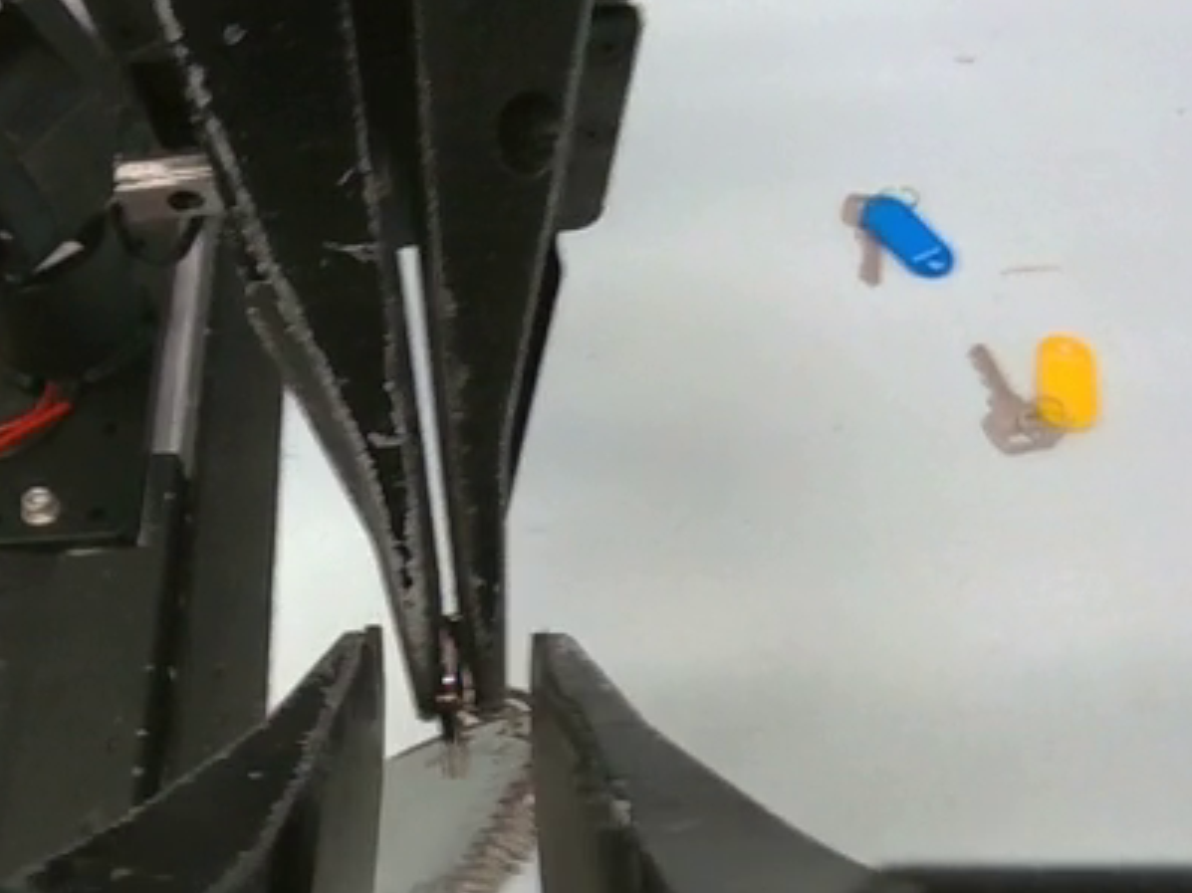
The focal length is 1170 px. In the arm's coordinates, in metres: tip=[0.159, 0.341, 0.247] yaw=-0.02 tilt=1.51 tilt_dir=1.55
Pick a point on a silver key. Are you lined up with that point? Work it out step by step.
Silver key: pixel (1020, 428)
Where the gripper would land if it went straight down: (458, 686)
Offset right in the image ≈ 0.203 m
Offset up in the image ≈ 0.212 m
Image right, in the arm's axes = (cos(yaw), sin(yaw)) = (cos(-0.02), sin(-0.02)) = (1.000, -0.020)
Image up, in the arm's axes = (-sin(yaw), cos(yaw)) = (0.020, 1.000)
Move = offset right × image right + offset up × image up = 0.203 × (1.000, -0.020) + 0.212 × (0.020, 1.000) = (0.207, 0.208) m
New position = tip + move = (0.159, 0.341) + (0.207, 0.208) = (0.366, 0.549) m
Length of the move = √(0.207² + 0.208²) = 0.293 m
Lined up (within 0.02 m)? 0.293 ≥ 0.02, so no
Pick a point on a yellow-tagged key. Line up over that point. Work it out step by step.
Yellow-tagged key: pixel (1065, 359)
Where the gripper would land if it went straight down: (458, 686)
Offset right in the image ≈ 0.227 m
Offset up in the image ≈ 0.242 m
Image right, in the arm's axes = (cos(yaw), sin(yaw)) = (cos(-0.02), sin(-0.02)) = (1.000, -0.020)
Image up, in the arm's axes = (-sin(yaw), cos(yaw)) = (0.020, 1.000)
Move = offset right × image right + offset up × image up = 0.227 × (1.000, -0.020) + 0.242 × (0.020, 1.000) = (0.232, 0.237) m
New position = tip + move = (0.159, 0.341) + (0.232, 0.237) = (0.391, 0.578) m
Length of the move = √(0.232² + 0.237²) = 0.332 m
Lined up already (within 0.02 m)? 0.332 ≥ 0.02, so no
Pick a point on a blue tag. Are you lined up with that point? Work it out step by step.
Blue tag: pixel (885, 219)
Where the gripper would land if it went straight down: (458, 686)
Offset right in the image ≈ 0.173 m
Offset up in the image ≈ 0.321 m
Image right, in the arm's axes = (cos(yaw), sin(yaw)) = (cos(-0.02), sin(-0.02)) = (1.000, -0.020)
Image up, in the arm's axes = (-sin(yaw), cos(yaw)) = (0.020, 1.000)
Move = offset right × image right + offset up × image up = 0.173 × (1.000, -0.020) + 0.321 × (0.020, 1.000) = (0.179, 0.318) m
New position = tip + move = (0.159, 0.341) + (0.179, 0.318) = (0.338, 0.659) m
Length of the move = √(0.179² + 0.318²) = 0.365 m
Lined up (within 0.02 m)? 0.365 ≥ 0.02, so no
